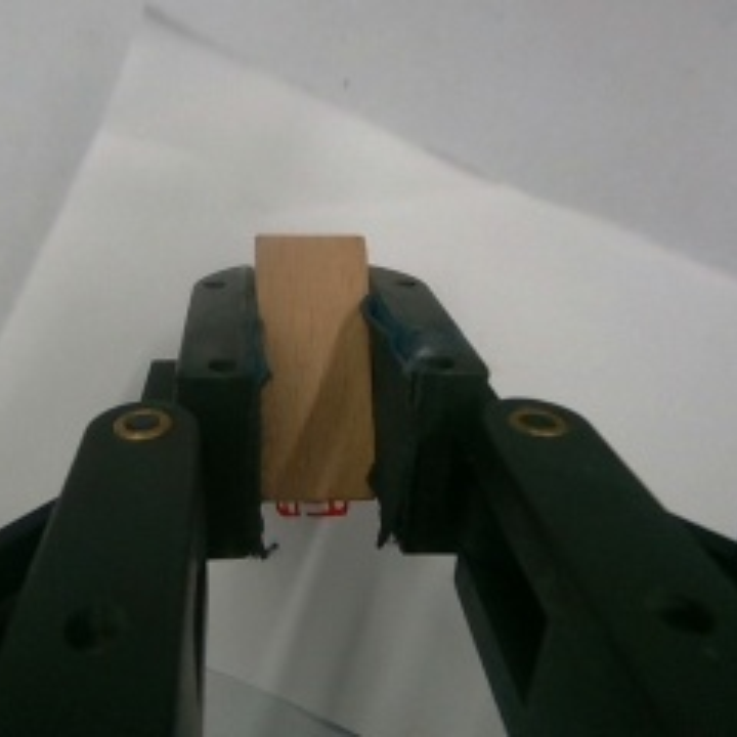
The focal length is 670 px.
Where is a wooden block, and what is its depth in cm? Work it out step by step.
Location: (311, 268)
Opposite edges: (311, 239), (319, 500)
Size in the image = √((319 - 311)² + (500 - 239)²) = 261 px
Actual size ≈ 3.8 cm
Depth = focal length × actual size / size in the image = 670 × 3.8 / 261 = 9.8 cm
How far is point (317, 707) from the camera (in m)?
0.111
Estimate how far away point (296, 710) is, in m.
0.111
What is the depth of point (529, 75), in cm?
14.3
